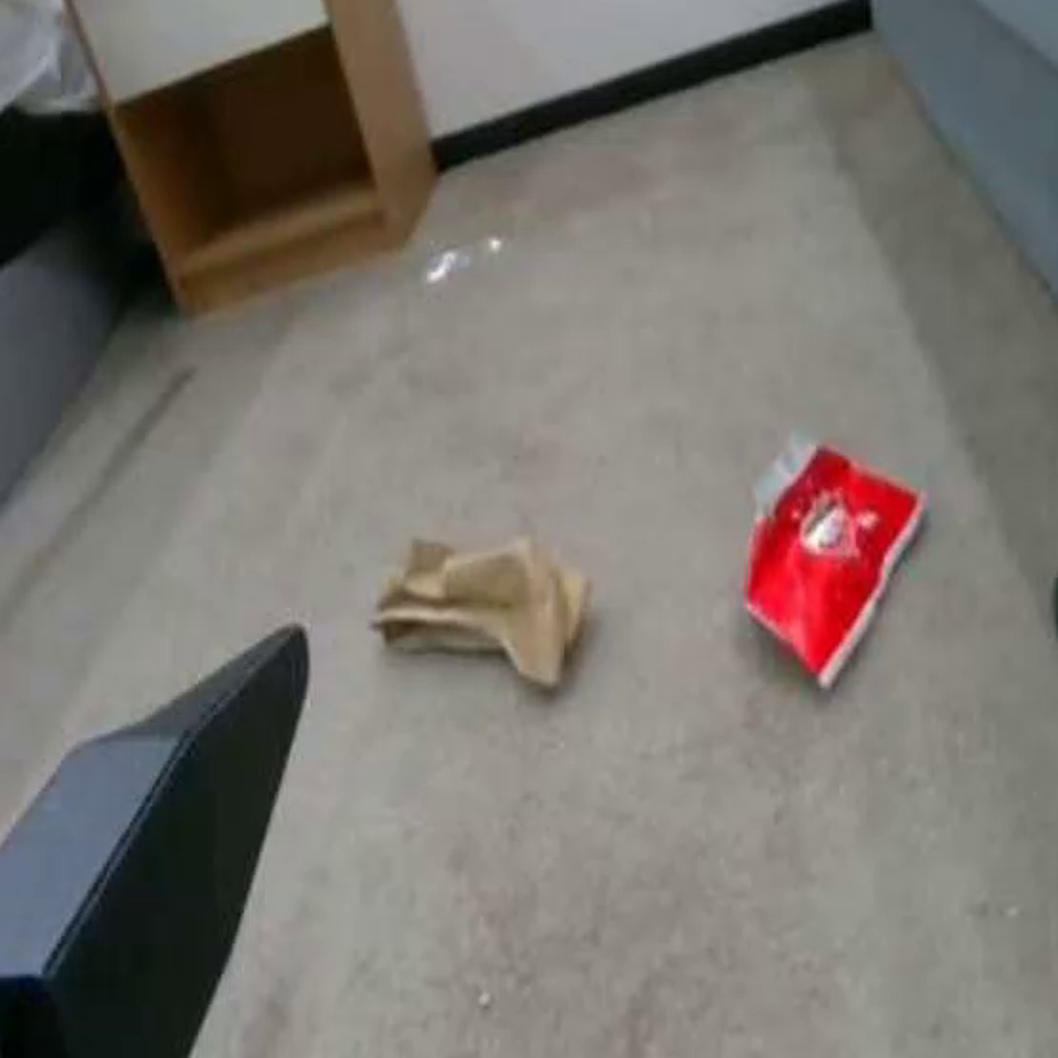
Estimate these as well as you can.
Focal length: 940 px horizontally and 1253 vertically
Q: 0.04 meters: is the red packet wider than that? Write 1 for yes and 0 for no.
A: 1
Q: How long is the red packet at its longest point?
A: 0.135 meters
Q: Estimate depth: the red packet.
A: 0.647 meters
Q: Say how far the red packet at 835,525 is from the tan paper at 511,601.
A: 0.231 meters
